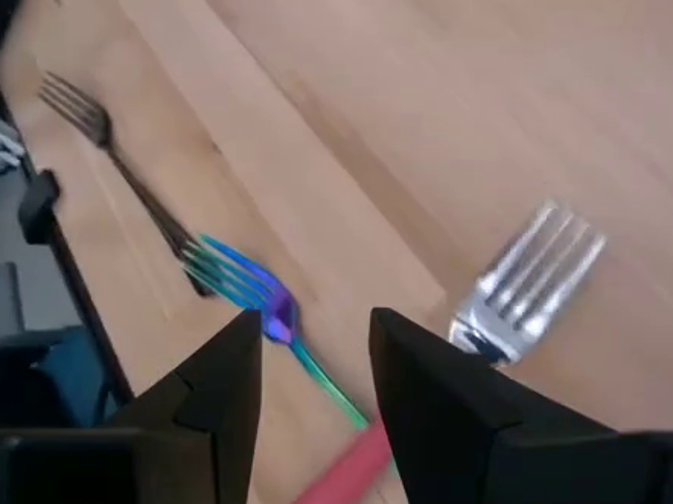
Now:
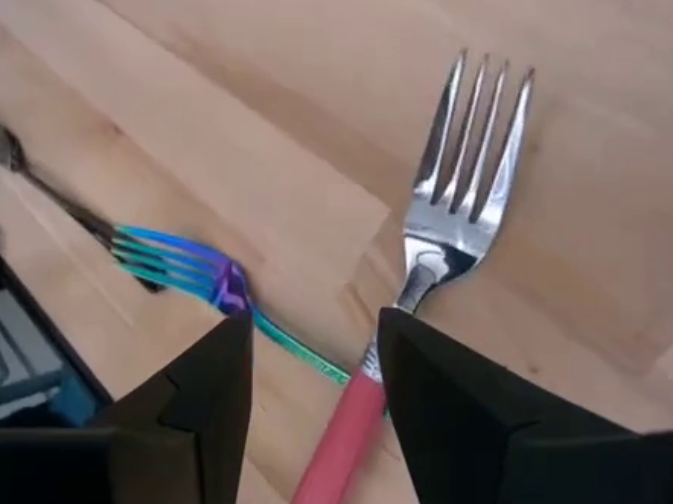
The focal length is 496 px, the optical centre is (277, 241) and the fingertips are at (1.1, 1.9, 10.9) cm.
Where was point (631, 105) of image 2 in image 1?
[672, 281]
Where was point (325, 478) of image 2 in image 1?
out of view
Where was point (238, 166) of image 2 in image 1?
[318, 214]
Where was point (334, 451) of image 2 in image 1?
[330, 487]
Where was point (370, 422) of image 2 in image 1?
[372, 469]
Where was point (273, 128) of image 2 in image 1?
[360, 192]
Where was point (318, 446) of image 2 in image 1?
[320, 476]
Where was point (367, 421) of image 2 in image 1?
[370, 467]
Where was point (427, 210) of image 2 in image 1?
[480, 307]
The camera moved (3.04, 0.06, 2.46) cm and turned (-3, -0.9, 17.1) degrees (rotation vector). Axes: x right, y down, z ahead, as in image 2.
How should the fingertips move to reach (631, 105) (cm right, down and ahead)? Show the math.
Match in image 1: (672, 281)
Lens distortion: small
Corrected for the turn = (672, 281) rotated by (3, 0.9, -17.1) degrees = (676, 135)
Parallax in x = 676 - 631 = 45 px
Pixels from centre = 676 - 277 = 399 px
Depth = (focal length × move right - pixels from centre × move ahead) / parallax = (496 × 3.04 - 399 × 2.46) / 45 = (1507.84 - 981.54) / 45 = 526.3 / 45 = 11.7 cm
Right of the camera ≈ 8.5 cm
Down from the camera ≈ -3.3 cm
From the fingertips = (right, down, depth) - fingertips = (8.5, -3.3, 11.7) - (1.1, 1.9, 10.9) = (7.4, -5.2, 0.8) cm
Between the fingers? no
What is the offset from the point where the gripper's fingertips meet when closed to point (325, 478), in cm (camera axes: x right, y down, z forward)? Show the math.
Match in image 1: out of view, so can't triangulate
Estimated depth ≈ 17.0 cm
Right of the camera = (x - centre x) × depth / focal length = (325 - 277) × 17.0 / 496 = 1.6 cm
Down from the camera = (y - centre y) × depth / focal length = (478 - 241) × 17.0 / 496 = 8.1 cm
From the fingertips = (right, down, depth) - fingertips = (1.6, 8.1, 17.0) - (1.1, 1.9, 10.9) = (0.5, 6.2, 6.1) cm
Between the fingers? no
